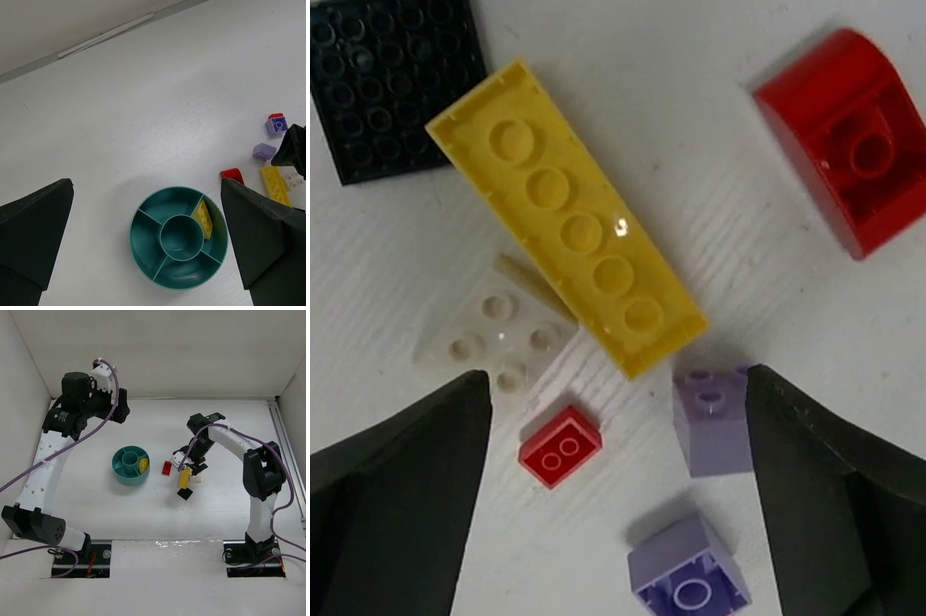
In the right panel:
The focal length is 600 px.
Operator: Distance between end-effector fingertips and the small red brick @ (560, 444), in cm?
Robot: Approximately 5.9cm
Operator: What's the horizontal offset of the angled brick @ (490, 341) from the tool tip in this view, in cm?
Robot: Left 3.8cm
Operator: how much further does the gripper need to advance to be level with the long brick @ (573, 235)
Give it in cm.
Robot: Approximately 4.8cm
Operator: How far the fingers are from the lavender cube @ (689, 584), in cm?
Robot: Approximately 10.2cm
